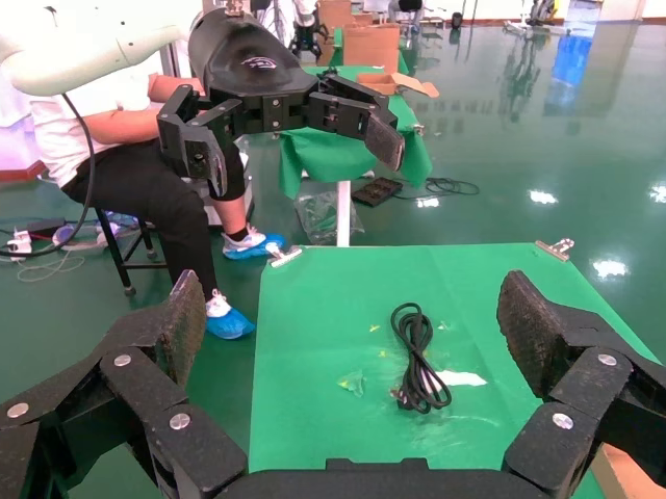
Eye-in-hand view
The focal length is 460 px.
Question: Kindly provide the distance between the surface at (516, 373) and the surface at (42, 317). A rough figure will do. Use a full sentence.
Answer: In the real scene, the surface at (516, 373) and the surface at (42, 317) are separated by 1.8 meters, point to point.

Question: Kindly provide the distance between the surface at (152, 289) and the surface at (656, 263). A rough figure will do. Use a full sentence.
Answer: In the real scene, the surface at (152, 289) and the surface at (656, 263) are separated by 2.2 meters, point to point.

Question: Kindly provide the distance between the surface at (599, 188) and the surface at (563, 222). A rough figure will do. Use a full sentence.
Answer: In the real scene, the surface at (599, 188) and the surface at (563, 222) are separated by 0.5 meters, point to point.

